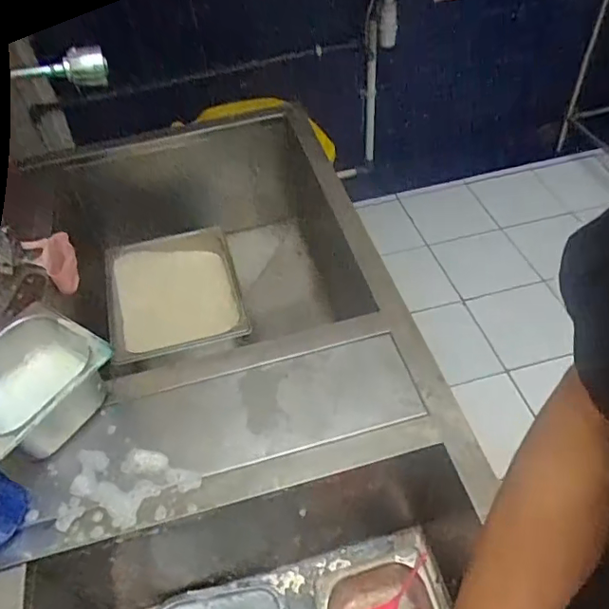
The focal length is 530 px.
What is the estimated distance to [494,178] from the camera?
257.8cm

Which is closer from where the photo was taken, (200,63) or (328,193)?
(328,193)

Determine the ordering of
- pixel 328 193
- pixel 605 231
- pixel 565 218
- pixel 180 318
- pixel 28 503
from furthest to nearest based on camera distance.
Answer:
pixel 565 218 → pixel 180 318 → pixel 328 193 → pixel 28 503 → pixel 605 231

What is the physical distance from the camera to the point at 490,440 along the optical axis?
167.3 cm

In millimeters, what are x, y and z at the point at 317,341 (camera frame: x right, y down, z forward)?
(19, 54, 787)

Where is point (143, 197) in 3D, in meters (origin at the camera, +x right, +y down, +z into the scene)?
(-0.489, -0.325, 1.611)

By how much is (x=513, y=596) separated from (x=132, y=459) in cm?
49.7

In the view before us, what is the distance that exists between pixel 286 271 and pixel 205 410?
70.6 cm

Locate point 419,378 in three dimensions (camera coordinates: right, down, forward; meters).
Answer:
(0.159, 0.102, 0.729)

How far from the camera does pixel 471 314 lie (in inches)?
78.98

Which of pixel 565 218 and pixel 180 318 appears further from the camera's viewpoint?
pixel 565 218

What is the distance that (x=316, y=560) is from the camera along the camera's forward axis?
0.88 m

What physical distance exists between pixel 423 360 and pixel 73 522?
1.627 feet

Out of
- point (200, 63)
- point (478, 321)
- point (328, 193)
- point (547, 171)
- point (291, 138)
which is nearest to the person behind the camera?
point (328, 193)

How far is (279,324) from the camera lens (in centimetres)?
131.9

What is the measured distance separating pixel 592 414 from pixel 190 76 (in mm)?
1553

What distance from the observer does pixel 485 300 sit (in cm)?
198.3

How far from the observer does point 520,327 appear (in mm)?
2004

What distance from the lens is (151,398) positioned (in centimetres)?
76.5

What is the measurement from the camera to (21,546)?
62.5 cm

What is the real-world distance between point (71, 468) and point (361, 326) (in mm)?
442

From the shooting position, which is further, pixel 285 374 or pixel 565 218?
pixel 565 218

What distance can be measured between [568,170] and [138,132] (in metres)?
2.06
